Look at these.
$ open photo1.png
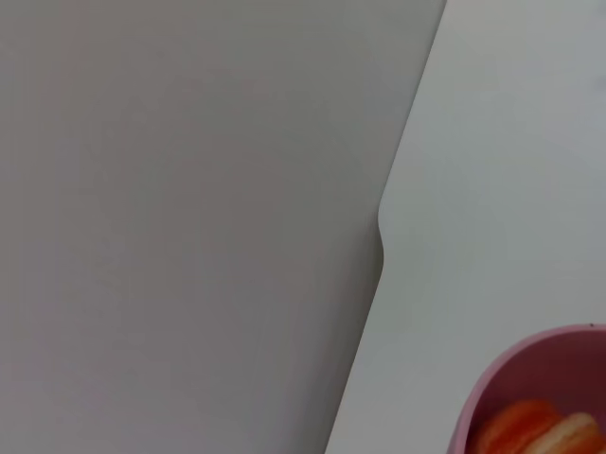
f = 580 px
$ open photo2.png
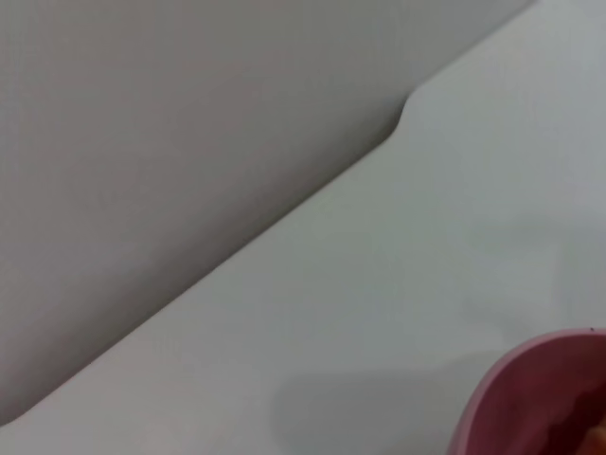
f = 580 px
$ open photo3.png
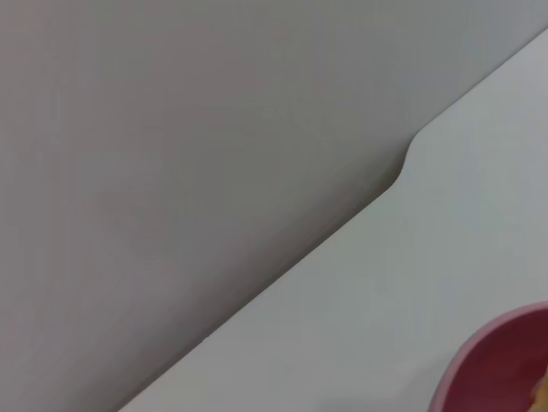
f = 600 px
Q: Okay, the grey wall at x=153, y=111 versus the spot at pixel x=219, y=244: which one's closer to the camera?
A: the grey wall at x=153, y=111
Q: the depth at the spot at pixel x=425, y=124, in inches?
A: around 18.5 inches
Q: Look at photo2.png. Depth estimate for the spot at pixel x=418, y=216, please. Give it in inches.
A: around 14.5 inches
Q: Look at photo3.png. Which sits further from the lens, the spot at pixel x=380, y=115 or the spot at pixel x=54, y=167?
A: the spot at pixel x=380, y=115
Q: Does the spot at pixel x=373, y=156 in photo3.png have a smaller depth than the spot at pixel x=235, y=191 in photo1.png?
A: no
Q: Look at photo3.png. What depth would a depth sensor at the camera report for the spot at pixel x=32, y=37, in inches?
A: around 10.4 inches
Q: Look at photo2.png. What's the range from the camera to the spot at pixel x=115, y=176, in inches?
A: around 12.5 inches
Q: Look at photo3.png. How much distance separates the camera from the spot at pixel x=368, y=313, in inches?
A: around 14.9 inches
